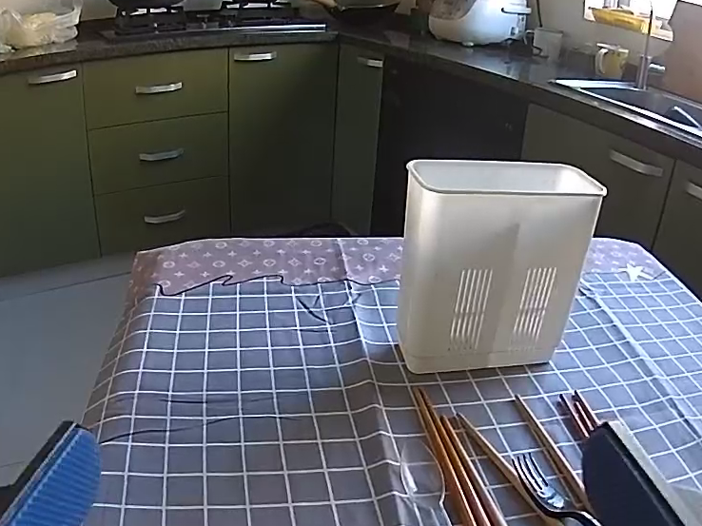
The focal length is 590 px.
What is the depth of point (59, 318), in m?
1.689
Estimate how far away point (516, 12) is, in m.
1.714
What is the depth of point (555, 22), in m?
1.742
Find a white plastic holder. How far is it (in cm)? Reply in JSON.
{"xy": [495, 238], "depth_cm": 39.9}
